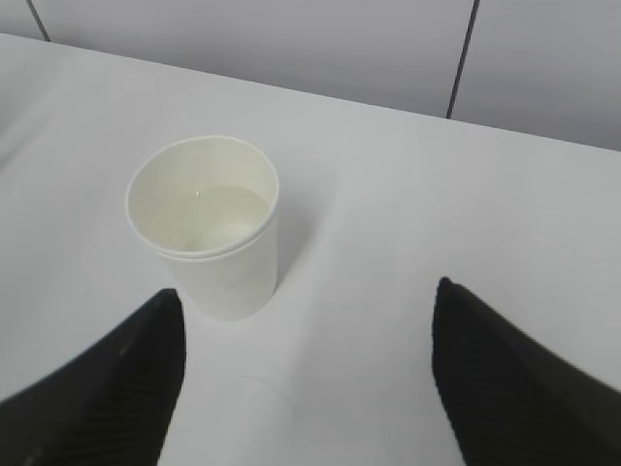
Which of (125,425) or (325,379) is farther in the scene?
(325,379)

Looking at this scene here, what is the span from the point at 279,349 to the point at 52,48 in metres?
0.392

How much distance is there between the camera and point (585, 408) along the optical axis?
0.069 metres

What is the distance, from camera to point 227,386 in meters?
0.259

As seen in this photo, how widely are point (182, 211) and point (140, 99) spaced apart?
0.602 feet

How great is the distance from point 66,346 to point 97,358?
0.740 ft

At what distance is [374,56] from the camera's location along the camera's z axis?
1.322 feet

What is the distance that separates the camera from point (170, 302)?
0.111 metres

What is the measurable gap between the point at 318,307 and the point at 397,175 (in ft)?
0.397

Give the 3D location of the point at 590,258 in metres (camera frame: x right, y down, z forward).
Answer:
(0.172, 0.027, 0.298)

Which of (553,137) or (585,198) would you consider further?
(553,137)

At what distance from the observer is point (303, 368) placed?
0.863 ft

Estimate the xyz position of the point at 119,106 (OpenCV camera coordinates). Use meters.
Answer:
(-0.166, -0.094, 0.412)

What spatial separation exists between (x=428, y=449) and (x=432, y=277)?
0.099 m

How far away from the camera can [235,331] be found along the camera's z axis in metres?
0.279

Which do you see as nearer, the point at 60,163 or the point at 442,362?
the point at 442,362

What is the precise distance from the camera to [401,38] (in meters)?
0.383

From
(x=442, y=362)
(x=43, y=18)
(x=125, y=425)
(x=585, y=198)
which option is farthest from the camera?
(x=43, y=18)

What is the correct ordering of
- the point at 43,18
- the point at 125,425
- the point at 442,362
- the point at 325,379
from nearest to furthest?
the point at 125,425
the point at 442,362
the point at 325,379
the point at 43,18

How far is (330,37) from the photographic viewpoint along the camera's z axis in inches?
15.76

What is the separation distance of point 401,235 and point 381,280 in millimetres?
37

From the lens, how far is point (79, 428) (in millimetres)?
69

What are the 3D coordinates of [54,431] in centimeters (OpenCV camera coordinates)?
(-3.5, 2.9, 6.5)
